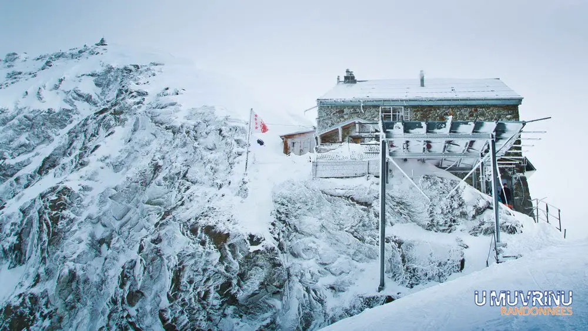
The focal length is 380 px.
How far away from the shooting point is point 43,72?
192ft

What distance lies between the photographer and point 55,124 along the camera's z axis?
41.8 meters

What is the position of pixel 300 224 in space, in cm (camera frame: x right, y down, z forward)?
(37, 324, 2106)

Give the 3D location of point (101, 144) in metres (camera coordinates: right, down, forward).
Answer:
(-16.73, -1.79, 33.19)

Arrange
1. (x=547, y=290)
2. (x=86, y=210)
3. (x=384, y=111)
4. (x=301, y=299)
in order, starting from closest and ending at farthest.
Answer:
(x=547, y=290), (x=301, y=299), (x=86, y=210), (x=384, y=111)

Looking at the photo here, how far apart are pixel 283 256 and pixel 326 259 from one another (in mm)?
2208

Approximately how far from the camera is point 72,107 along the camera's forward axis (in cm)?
4488

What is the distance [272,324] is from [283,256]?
352 cm

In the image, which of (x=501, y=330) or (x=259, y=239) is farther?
(x=259, y=239)

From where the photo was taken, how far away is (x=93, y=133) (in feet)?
119

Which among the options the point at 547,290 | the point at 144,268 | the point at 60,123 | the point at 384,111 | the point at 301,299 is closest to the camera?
the point at 547,290

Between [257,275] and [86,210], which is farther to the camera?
[86,210]

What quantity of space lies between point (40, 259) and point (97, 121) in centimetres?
1619

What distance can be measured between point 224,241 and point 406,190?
10.5 m

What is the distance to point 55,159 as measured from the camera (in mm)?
34969

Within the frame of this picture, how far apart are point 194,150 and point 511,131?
21.0 m

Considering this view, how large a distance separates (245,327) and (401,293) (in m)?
7.30

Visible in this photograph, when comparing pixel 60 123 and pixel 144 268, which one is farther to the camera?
pixel 60 123

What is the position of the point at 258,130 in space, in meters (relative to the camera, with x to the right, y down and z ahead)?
(-2.57, -2.55, 27.56)

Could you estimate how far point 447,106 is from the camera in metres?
31.3

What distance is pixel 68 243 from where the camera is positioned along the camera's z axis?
2528 centimetres

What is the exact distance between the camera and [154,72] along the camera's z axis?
51.3 meters

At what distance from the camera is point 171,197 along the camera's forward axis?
1026 inches
